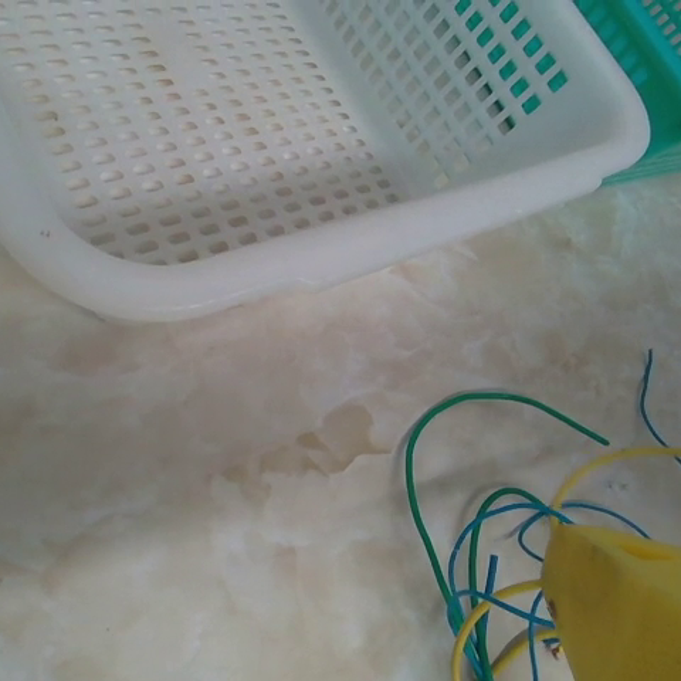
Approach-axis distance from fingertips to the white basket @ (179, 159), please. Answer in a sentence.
Ignoring sideways offset, the white basket @ (179, 159) is ahead of the fingertips along the gripper's pointing direction by 20.9 centimeters.
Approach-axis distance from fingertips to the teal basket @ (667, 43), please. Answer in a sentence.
Ignoring sideways offset, the teal basket @ (667, 43) is ahead of the fingertips along the gripper's pointing direction by 23.7 centimeters.
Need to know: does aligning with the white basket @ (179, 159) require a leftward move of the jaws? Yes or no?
yes
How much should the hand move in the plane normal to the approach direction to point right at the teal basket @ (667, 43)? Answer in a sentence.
The alignment correction needed for the teal basket @ (667, 43) in the gripper's own frame is 19.3 centimeters right and 8.6 centimeters up.
